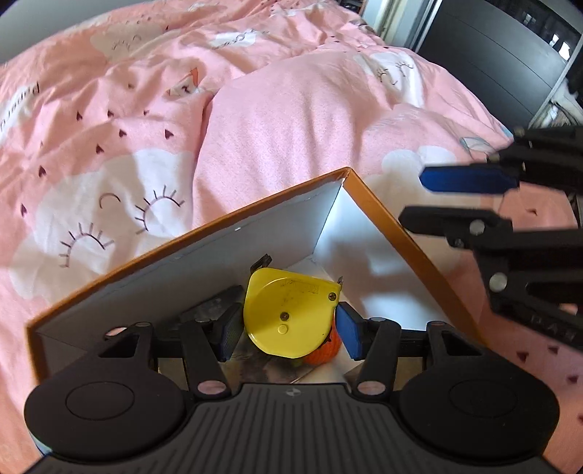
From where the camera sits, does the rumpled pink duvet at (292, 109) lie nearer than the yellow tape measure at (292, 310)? no
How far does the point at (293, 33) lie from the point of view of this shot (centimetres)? 48.9 cm
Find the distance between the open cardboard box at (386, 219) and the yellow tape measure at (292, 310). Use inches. 2.6 in
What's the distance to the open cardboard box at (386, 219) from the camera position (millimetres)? 134 mm
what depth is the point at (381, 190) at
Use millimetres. 200 mm
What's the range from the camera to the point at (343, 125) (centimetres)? 22.6 cm
